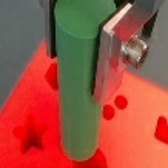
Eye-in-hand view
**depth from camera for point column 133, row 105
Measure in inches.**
Looks like 11.2 inches.

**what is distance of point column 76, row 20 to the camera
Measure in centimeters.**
12.4 centimeters.

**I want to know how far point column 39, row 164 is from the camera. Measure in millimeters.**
Approximately 234 millimeters.

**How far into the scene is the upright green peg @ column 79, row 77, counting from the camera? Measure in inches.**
The upright green peg @ column 79, row 77 sits about 5.3 inches away.

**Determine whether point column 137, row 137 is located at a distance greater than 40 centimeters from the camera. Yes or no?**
No.

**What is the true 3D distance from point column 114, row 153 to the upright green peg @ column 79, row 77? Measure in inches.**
roughly 5.2 inches

